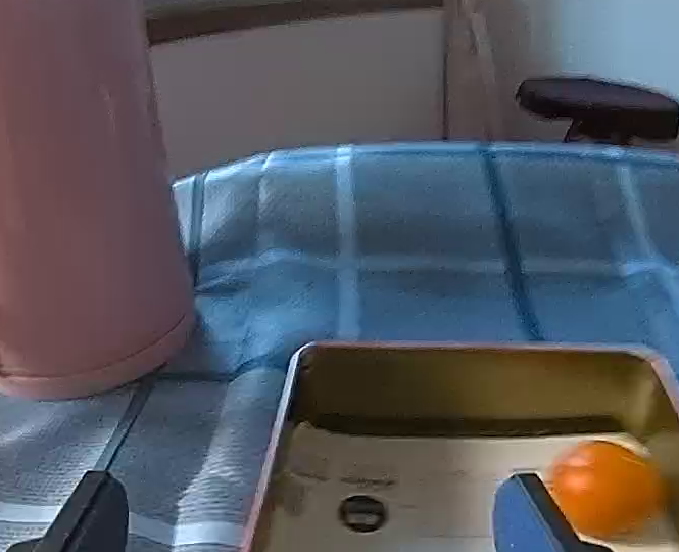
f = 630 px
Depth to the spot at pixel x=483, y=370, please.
24.8 cm

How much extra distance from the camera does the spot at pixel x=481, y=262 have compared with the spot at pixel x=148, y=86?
8.4 cm

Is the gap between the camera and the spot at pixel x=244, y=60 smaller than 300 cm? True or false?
true

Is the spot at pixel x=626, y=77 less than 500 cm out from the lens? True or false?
true

